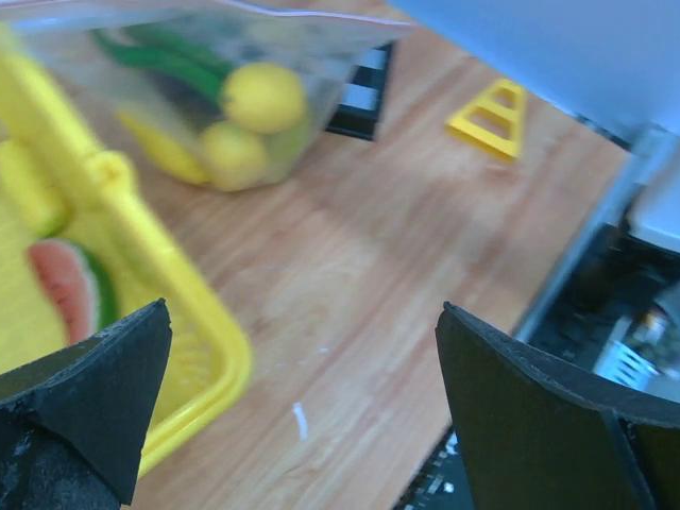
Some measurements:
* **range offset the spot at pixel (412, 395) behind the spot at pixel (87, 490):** 37.0 centimeters.
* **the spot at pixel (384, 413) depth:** 44.6 centimeters.
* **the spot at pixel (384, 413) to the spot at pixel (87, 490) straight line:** 38.5 centimeters.
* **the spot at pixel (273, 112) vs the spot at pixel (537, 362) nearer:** The spot at pixel (537, 362).
